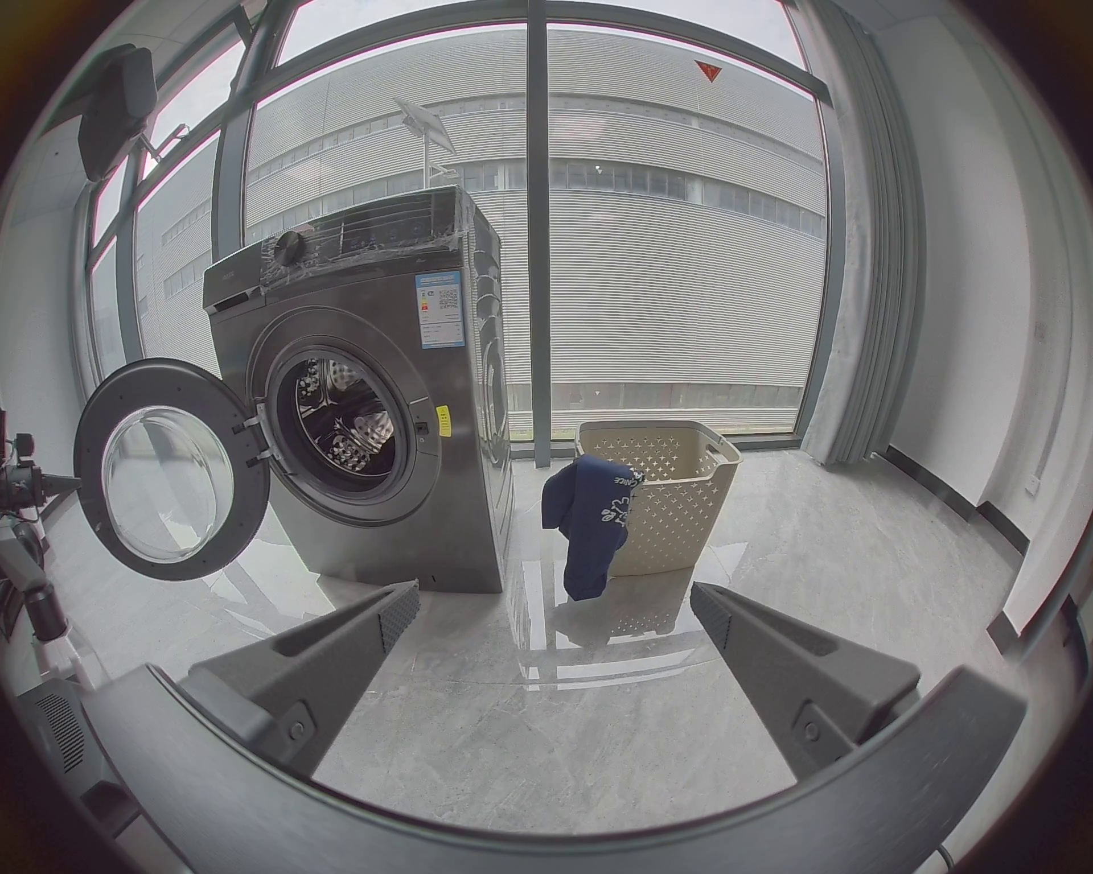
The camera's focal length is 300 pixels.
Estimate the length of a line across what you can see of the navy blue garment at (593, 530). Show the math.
Real size ≈ 19.4 cm
Opposite edges: (542, 516), (626, 539)
Size in the image = √((626 - 542)² + (539 - 516)²) = 87 px
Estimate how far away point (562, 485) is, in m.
0.618
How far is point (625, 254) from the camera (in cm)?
103.7
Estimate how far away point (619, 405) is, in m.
1.311
